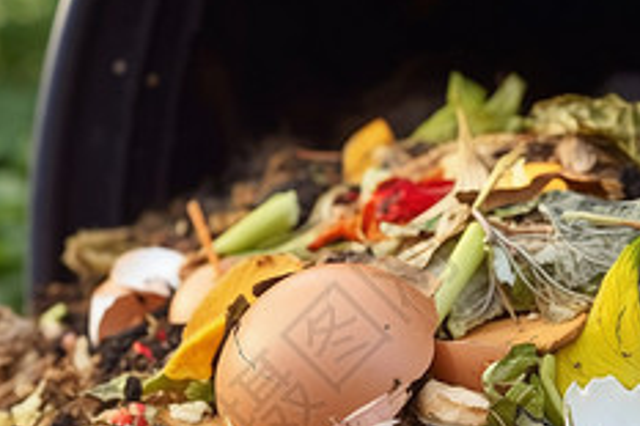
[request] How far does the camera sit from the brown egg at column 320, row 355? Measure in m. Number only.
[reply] 0.637
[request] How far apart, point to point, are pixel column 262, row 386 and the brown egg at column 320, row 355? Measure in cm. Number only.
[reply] 2.0
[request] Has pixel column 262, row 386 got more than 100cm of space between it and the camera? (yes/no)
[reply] No.
